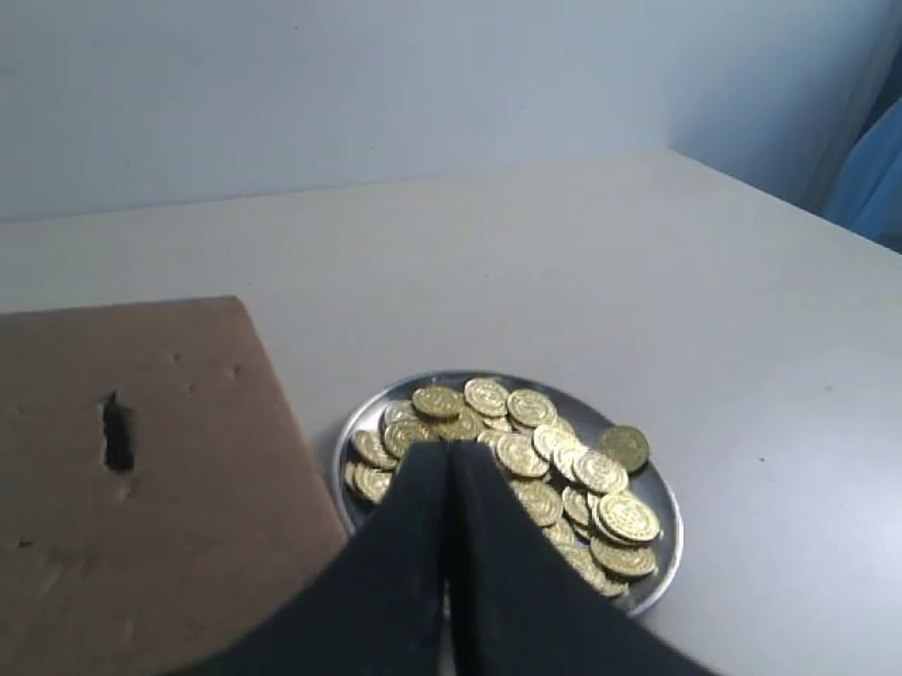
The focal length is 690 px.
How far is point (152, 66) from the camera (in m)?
0.593
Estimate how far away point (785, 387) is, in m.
0.570
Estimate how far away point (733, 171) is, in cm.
127.2
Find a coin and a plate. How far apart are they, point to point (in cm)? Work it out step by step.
Coin: pixel (484, 393), depth ≈ 47.6 cm
Plate: pixel (646, 482), depth ≈ 43.5 cm
Difference in the image plane ≈ 11.1 cm
Depth difference = 47.6 − 43.5 = 4.1 cm
Straight-line distance = √(difference in the image plane² + depth difference²) = √(11.1² + 4.1²) = 11.8 cm
